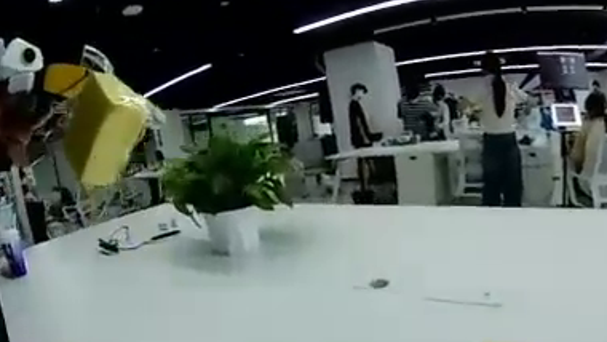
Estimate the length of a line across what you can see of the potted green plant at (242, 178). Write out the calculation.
Real size ≈ 27.8 cm
Opposite edges: (202, 215), (277, 146)
Size in the image = sqrt((277 - 202)^2 + (215 - 146)^2) = 102 px
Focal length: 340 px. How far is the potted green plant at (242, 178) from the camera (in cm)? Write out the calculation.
Depth = focal length * real size / size in the image = 340 * 27.8 / 102 = 92.7 cm
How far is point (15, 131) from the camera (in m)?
0.303
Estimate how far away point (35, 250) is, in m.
1.394
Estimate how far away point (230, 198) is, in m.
0.867
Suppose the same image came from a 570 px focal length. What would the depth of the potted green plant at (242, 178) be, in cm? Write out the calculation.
Depth = focal length * real size / size in the image = 570 * 27.8 / 102 = 155.4 cm
